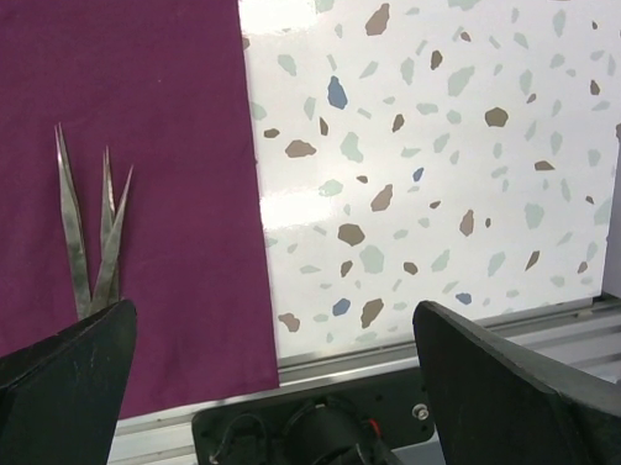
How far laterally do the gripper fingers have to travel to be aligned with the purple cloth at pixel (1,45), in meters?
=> Left by 0.157 m
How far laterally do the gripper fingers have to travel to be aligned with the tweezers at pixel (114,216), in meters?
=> Left by 0.105 m
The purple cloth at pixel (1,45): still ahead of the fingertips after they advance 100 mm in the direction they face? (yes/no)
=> Yes
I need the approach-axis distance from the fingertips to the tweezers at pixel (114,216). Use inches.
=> Approximately 5.4 in
